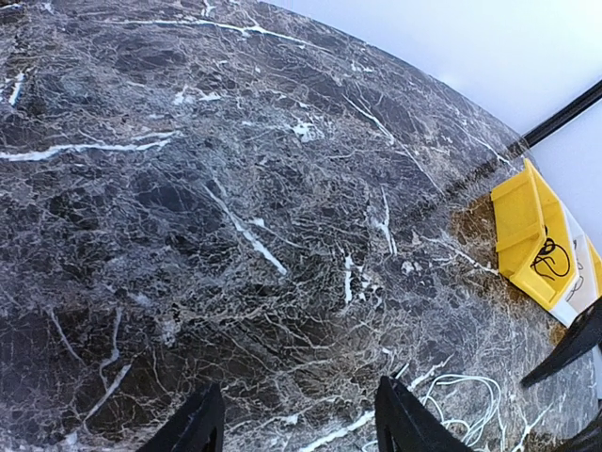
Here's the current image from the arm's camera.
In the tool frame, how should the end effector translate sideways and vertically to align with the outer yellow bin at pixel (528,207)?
0.302 meters right, 0.028 meters down.

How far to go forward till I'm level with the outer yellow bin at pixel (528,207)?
0.262 meters.

